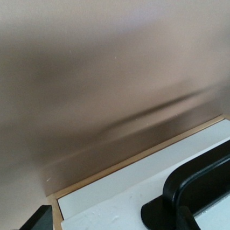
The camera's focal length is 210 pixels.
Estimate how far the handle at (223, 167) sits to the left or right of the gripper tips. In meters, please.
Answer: Right 0.092 m.
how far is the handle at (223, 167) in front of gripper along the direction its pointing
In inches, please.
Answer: 0.7 in.
